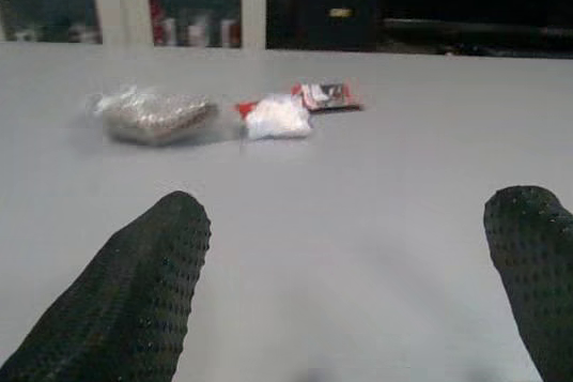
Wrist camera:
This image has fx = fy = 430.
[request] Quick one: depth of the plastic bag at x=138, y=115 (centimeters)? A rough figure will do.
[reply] 38 cm
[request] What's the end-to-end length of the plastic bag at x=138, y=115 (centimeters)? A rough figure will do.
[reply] 10 cm
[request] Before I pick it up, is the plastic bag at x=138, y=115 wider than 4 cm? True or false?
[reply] True
